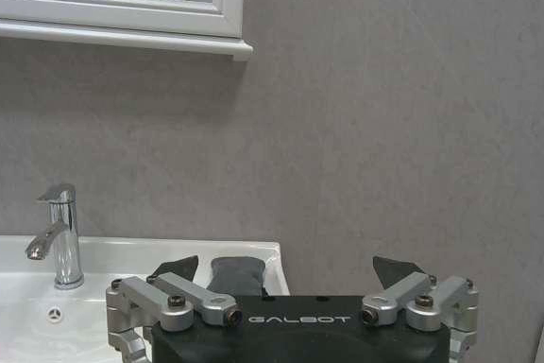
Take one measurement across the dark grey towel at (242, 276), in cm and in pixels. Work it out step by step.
Physical size ~ 9.0 cm
Edge pixels: (212, 276), (263, 276)
Size in pixels = 263 - 212 = 51 px
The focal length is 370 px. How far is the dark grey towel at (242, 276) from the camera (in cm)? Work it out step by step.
Depth = focal length * physical size / size in pixels = 370 * 9.0 / 51 = 65.3 cm
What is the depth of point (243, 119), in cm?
71.2
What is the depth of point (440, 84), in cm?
74.0
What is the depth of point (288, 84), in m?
0.708
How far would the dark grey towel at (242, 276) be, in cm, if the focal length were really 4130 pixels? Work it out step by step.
Depth = focal length * physical size / size in pixels = 4130 * 9.0 / 51 = 728.8 cm
